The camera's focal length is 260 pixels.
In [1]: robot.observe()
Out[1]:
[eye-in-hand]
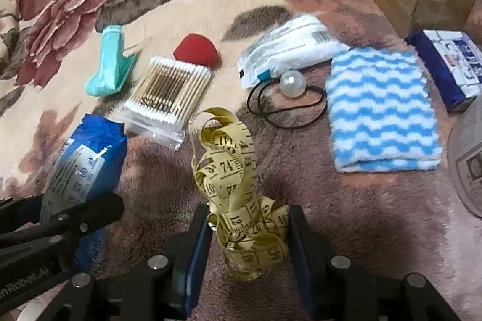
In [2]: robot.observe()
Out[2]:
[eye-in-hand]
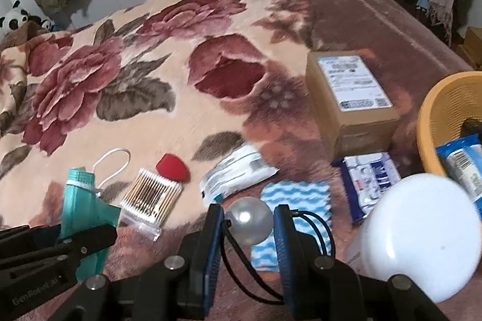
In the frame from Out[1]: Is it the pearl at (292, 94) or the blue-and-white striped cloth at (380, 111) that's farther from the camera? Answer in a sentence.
The pearl is further away.
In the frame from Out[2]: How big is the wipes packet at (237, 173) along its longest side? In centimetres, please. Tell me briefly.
Roughly 9.5 cm at its longest.
